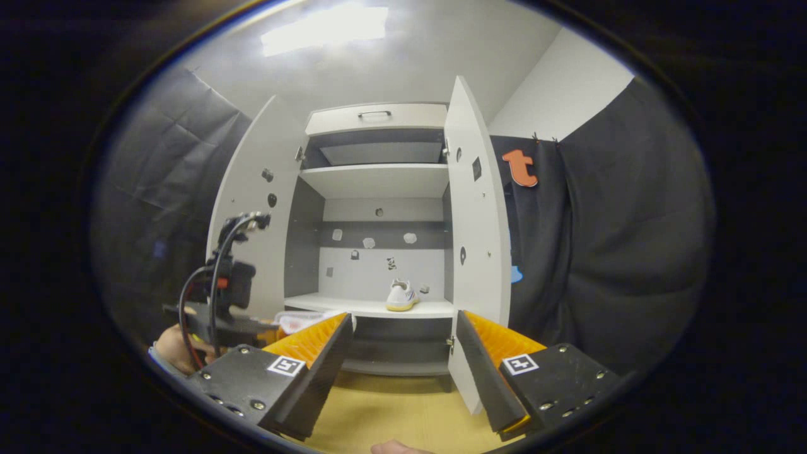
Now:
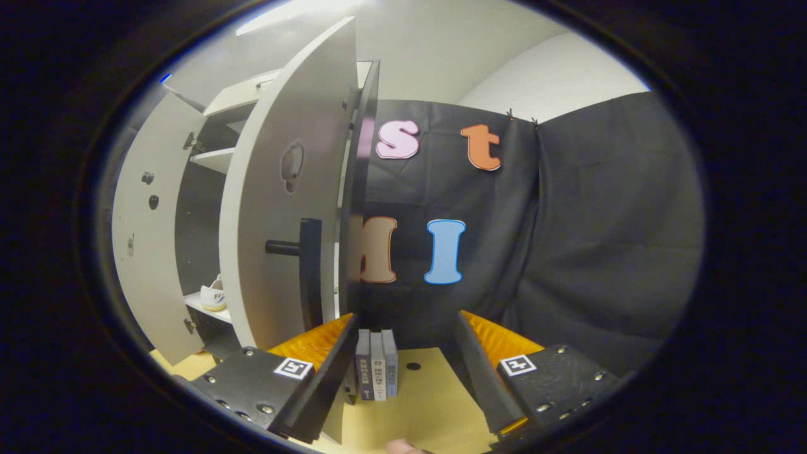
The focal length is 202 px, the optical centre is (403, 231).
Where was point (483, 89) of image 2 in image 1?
[505, 116]
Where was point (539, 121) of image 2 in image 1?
[559, 139]
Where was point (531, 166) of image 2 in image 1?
[560, 179]
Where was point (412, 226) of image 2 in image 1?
hidden
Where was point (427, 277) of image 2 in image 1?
hidden
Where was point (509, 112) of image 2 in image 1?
[534, 136]
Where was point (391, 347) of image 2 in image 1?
hidden
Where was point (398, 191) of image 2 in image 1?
hidden
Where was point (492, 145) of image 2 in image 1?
[528, 165]
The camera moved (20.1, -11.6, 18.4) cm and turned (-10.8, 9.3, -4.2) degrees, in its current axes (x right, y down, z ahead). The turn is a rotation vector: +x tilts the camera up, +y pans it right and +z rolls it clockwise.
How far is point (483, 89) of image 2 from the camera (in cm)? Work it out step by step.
Match in image 1: (505, 116)
Lens distortion: too large to triangulate
Depth by eye ≈ 139.5 cm
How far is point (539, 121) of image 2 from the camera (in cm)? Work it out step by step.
Match in image 1: (559, 139)
Lens distortion: too large to triangulate
Depth by eye ≈ 81.9 cm
